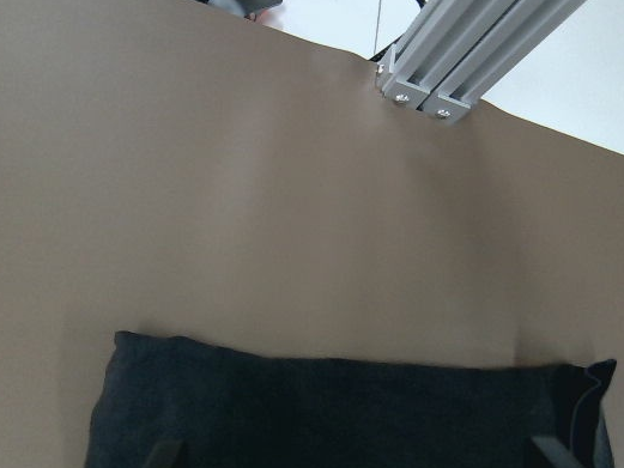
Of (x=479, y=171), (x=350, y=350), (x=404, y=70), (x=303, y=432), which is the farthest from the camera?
(x=479, y=171)

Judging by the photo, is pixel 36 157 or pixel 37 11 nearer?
pixel 36 157

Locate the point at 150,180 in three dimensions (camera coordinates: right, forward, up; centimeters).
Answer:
(-9.3, 32.2, 3.1)

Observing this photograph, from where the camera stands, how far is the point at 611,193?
1.437ft

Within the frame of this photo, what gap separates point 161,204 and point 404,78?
0.183m

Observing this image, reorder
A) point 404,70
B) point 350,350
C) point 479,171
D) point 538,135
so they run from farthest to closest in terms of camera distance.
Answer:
point 538,135 > point 479,171 > point 404,70 > point 350,350

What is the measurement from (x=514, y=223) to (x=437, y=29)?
0.487 feet

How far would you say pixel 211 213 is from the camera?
12.85 inches

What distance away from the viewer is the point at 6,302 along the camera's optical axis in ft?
0.885

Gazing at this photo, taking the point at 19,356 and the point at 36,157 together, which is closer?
the point at 19,356

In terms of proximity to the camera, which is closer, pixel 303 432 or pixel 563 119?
pixel 303 432

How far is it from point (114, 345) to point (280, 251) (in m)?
0.107

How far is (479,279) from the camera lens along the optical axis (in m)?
0.372

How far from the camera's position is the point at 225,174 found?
1.115 ft

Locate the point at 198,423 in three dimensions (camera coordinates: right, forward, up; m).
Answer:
(-0.056, 0.274, -0.094)

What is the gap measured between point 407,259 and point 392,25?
295mm

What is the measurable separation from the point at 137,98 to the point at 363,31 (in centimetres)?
27.4

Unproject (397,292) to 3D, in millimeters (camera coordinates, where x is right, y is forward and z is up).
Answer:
(53, 347, -37)

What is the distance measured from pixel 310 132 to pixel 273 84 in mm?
41

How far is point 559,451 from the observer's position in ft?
0.431

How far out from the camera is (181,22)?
369mm

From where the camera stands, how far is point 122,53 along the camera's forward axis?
0.348 meters

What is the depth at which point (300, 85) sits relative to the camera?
382mm
